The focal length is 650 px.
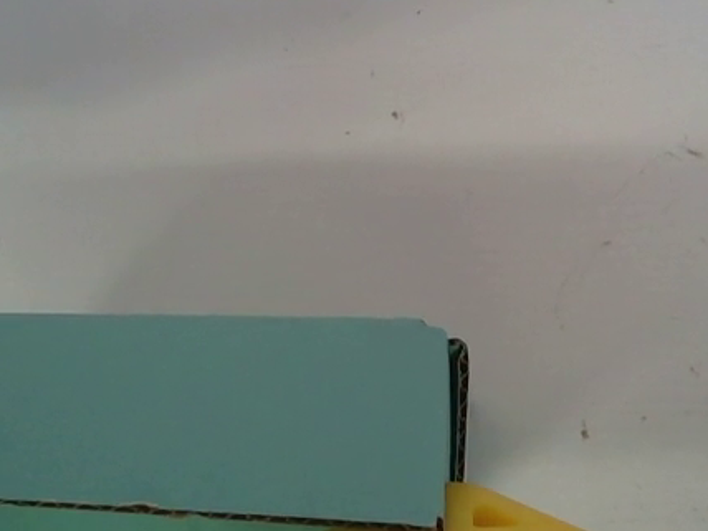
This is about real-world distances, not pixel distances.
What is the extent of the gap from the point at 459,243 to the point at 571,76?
0.233 feet

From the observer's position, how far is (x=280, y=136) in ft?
0.805

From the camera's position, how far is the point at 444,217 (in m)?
0.216

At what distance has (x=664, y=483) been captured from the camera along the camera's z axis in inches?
6.78

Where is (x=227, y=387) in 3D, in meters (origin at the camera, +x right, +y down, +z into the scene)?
(-0.016, 0.016, 0.085)

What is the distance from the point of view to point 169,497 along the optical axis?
0.079m

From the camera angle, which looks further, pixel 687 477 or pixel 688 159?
pixel 688 159

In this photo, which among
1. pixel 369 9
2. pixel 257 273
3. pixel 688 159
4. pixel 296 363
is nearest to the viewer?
pixel 296 363

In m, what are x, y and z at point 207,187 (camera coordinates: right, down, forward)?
(-0.054, -0.029, 0.248)

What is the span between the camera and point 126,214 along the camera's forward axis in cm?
25.5

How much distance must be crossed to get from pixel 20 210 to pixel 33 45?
0.259 ft

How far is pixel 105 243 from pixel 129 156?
0.036 m

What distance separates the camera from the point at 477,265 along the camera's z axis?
0.208m

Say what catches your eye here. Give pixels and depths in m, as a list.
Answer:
- teal side panel [174, 409]: 0.084 m

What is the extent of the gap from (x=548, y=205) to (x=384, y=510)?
153 millimetres

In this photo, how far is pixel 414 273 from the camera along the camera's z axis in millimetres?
213

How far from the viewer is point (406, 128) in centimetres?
23.1

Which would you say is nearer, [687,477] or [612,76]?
[687,477]
